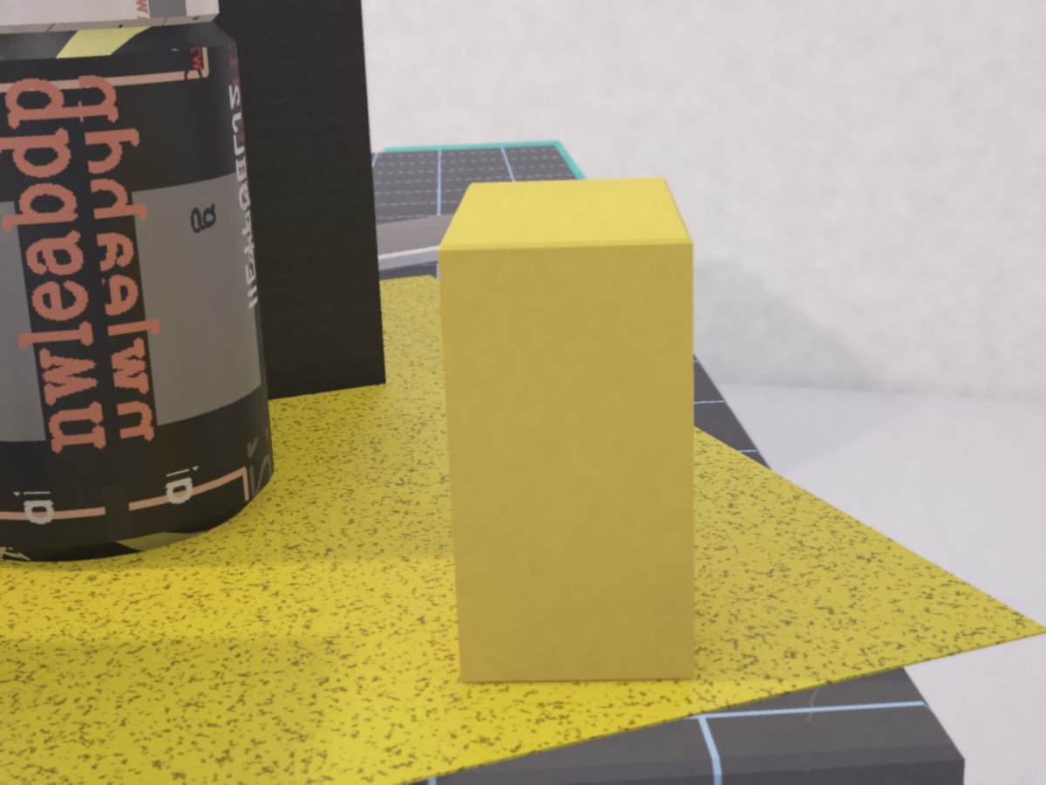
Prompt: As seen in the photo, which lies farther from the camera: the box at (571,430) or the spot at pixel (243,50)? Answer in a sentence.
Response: The spot at pixel (243,50), it's more distant.

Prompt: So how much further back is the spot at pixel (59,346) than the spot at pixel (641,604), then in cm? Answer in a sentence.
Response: It's 5.2 cm deeper.

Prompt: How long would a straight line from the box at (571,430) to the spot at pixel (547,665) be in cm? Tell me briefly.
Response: Looks like 4.7 cm.

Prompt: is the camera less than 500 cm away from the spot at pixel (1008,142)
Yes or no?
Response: Yes.

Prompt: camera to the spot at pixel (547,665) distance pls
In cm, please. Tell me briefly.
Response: Maybe 27.1 cm.

